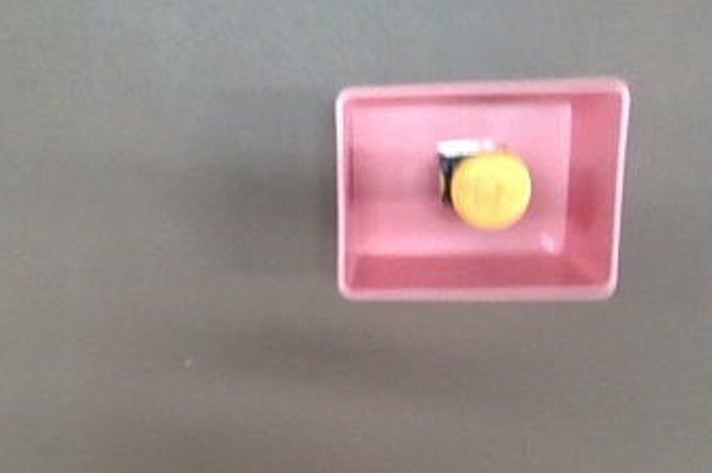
Let's figure out how wide the yellow button at (491, 182) is.
a) 2.0 cm b) 3.9 cm c) 1.0 cm d) 7.6 cm
b
camera to the yellow button at (491, 182) distance pls
a) 41.0 cm b) 70.3 cm c) 120.7 cm
a
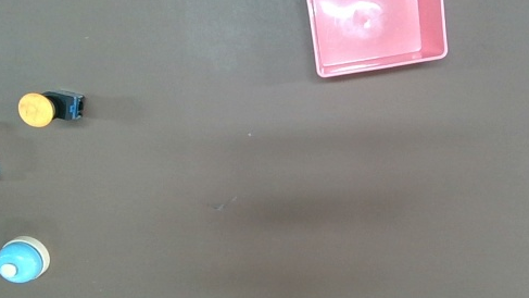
camera to the yellow button at (36, 109) distance pls
a) 47.6 cm b) 26.5 cm
a
